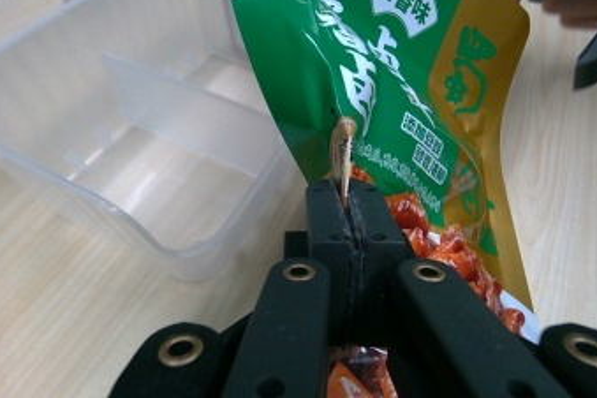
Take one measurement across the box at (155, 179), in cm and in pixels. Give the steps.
Real size ≈ 17.0 cm
Endpoints: (55, 12), (212, 273)
Apparent size = √((212 - 55)² + (273 - 12)²) = 305 px
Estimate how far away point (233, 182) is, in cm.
25.7
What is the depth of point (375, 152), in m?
0.128
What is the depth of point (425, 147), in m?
0.141
